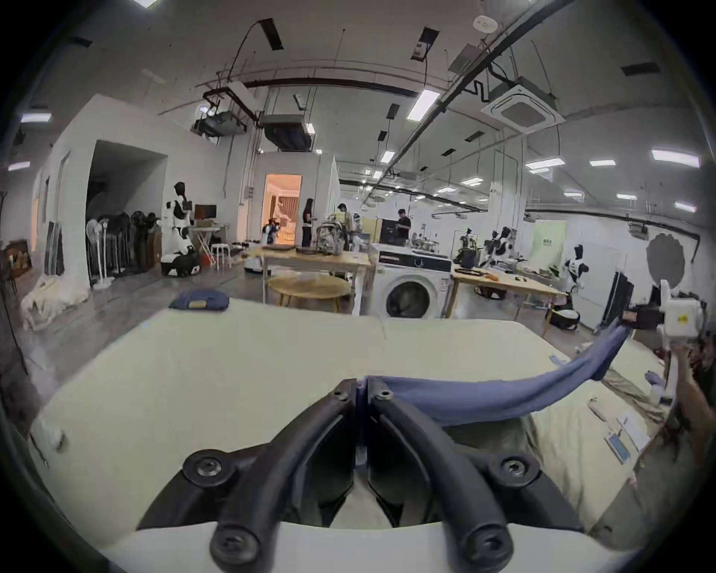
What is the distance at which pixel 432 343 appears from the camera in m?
0.85

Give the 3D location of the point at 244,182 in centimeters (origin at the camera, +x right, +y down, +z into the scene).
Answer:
(-320.9, -294.7, 494.5)

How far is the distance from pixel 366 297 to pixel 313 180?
5.33 metres

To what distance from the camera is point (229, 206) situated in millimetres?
4947

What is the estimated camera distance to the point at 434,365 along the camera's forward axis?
2.273 feet

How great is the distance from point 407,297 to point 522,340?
0.90m

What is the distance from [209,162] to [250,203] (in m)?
1.83

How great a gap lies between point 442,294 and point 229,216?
5826mm

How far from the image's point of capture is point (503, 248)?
3.75 meters

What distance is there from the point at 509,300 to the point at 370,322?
4.69 meters

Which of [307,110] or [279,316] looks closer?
[279,316]

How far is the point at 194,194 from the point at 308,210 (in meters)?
3.04

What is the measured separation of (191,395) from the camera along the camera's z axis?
0.37 metres

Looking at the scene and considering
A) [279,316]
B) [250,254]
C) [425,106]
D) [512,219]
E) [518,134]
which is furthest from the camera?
[512,219]

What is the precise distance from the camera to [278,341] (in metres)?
0.70

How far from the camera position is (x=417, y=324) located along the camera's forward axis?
3.345 feet

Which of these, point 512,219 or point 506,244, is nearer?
point 506,244

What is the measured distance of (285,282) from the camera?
1.84 m

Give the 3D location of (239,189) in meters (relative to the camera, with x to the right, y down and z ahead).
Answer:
(-3.287, -2.701, 4.873)

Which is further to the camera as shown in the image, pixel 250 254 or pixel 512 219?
pixel 512 219

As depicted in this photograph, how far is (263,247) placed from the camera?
5.296 ft

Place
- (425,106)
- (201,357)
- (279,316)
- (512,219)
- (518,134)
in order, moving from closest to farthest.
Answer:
1. (201,357)
2. (279,316)
3. (425,106)
4. (518,134)
5. (512,219)

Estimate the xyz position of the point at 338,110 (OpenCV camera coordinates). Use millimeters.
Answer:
(-700, -6290, 5865)
